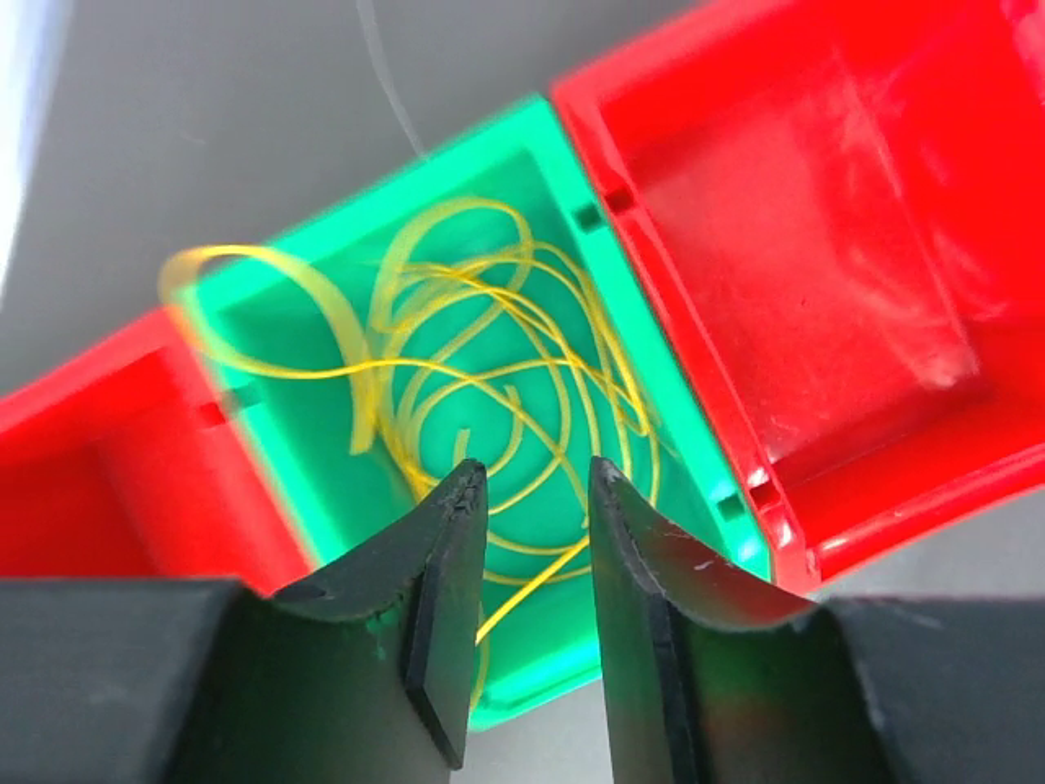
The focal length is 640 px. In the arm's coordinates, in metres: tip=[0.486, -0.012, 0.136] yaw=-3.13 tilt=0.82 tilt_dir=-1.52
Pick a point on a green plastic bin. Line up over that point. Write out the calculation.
Green plastic bin: at (516, 159)
Where the gripper would land: (551, 428)
Gap right in the picture: about -0.006 m
Gap up in the picture: about 0.081 m
Picture right, in the arm's axes = (cos(yaw), sin(yaw)) = (cos(-3.13), sin(-3.13)) = (-1.000, -0.012)
Picture up, in the arm's axes = (-sin(yaw), cos(yaw)) = (0.012, -1.000)
Move = gap right * picture right + gap up * picture up = -0.006 * (-1.000, -0.012) + 0.081 * (0.012, -1.000) = (0.007, -0.081) m
New position = tip + move = (0.486, -0.012) + (0.007, -0.081) = (0.493, -0.093) m
Length of the move = sqrt(0.007^2 + (-0.081)^2) = 0.081 m
Lined up before the move (within 0.02 m)? 0.081 >= 0.02, so no
